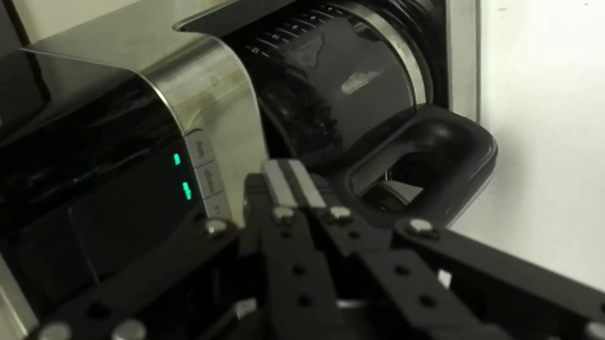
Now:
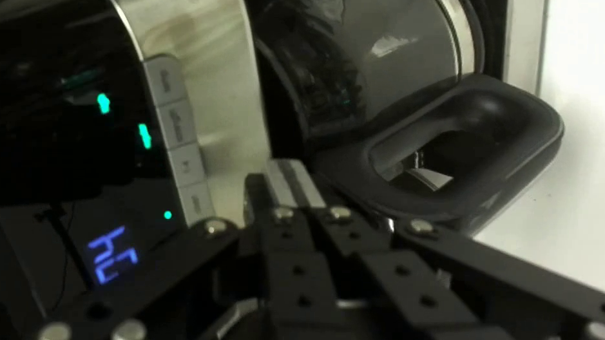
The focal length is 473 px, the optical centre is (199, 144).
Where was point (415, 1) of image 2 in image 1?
[371, 46]
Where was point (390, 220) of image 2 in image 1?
hidden
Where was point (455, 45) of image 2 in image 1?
[408, 82]
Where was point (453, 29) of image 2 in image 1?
[405, 67]
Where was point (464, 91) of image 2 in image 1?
[420, 120]
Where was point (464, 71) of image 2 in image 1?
[418, 102]
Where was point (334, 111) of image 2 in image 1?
[315, 141]
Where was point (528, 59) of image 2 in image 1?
[469, 86]
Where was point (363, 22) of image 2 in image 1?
[333, 68]
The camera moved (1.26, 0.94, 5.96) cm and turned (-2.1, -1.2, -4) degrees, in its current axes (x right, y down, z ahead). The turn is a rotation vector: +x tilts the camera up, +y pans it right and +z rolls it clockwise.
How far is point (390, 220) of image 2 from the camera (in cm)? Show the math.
In image 1: hidden, so can't triangulate
Depth ~ 19.1 cm
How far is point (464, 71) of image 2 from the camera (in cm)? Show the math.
In image 1: (418, 102)
Lens distortion: small
Corrected for the turn = (418, 102) rotated by (2.1, 1.2, 4) degrees = (434, 100)
Disparity in x = 434 - 464 = -30 px
Pixels from centre = 434 - 199 = 235 px
Depth = (focal length * move right - pixels from centre * move ahead) / disparity = (473 * 1.26 - 235 * 5.96) / (-30) = (595.98 - 1400.6) / (-30) = -804.62 / (-30) = 26.8 cm
